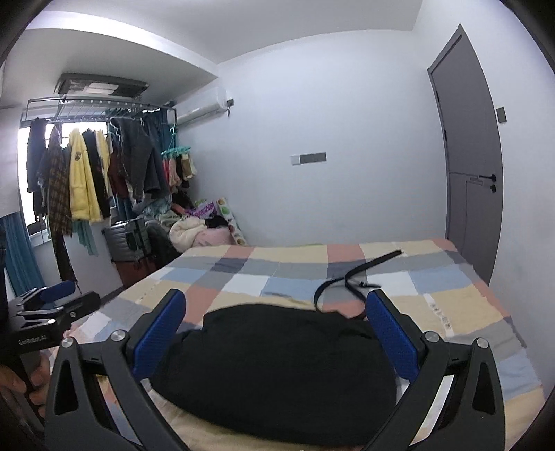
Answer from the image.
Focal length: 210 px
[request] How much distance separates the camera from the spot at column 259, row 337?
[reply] About 39.8cm
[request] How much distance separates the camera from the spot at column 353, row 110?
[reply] About 166.6cm
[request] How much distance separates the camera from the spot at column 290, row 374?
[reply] About 31.1cm
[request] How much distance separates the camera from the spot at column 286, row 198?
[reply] About 214.9cm
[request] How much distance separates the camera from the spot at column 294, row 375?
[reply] About 31.1cm
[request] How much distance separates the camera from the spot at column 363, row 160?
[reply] About 178.3cm
